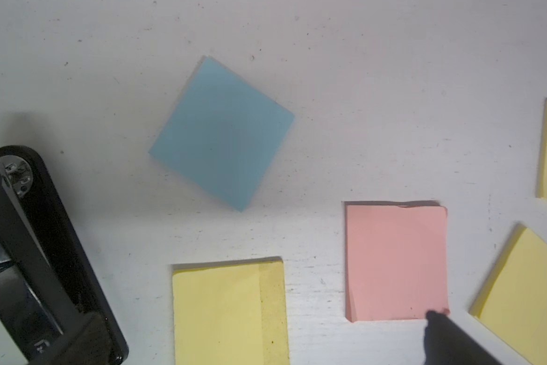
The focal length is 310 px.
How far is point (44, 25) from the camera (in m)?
0.223
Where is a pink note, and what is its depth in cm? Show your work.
Position in the image: (396, 282)
Endpoints: (346, 262), (445, 261)
Size in the image = sqrt((445 - 346)**2 + (262 - 261)**2) = 99 px
Actual size ~ 7.6 cm
Distance from the camera = focal length * actual size / size in the image = 310 * 7.6 / 99 = 23.8 cm
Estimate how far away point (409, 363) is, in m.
0.231
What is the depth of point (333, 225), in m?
0.233
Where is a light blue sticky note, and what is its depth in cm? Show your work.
Position in the image: (219, 140)
Endpoints: (196, 182), (252, 87)
Size in the image = sqrt((252 - 196)**2 + (182 - 87)**2) = 110 px
Actual size ~ 7.7 cm
Distance from the camera = focal length * actual size / size in the image = 310 * 7.7 / 110 = 21.7 cm
